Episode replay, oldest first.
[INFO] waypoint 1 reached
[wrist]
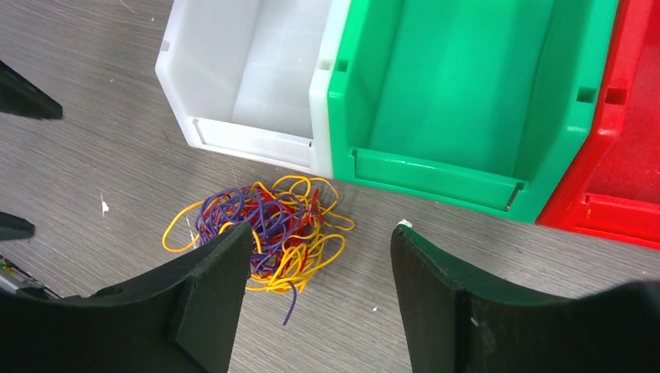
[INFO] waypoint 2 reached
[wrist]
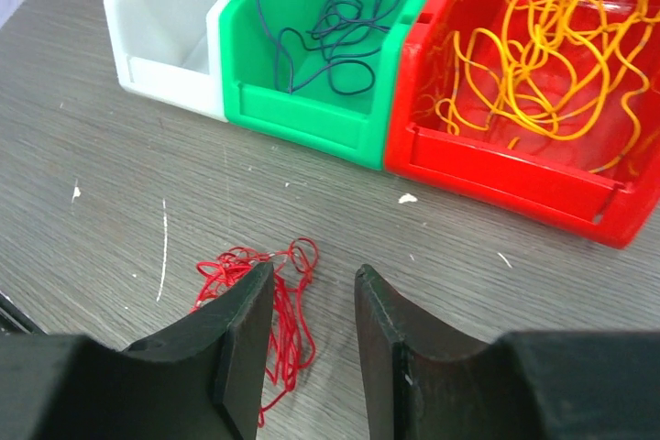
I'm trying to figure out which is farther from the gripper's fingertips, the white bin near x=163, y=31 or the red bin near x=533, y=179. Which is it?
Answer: The white bin.
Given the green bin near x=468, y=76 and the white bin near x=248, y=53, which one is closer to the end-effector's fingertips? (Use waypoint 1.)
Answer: The green bin.
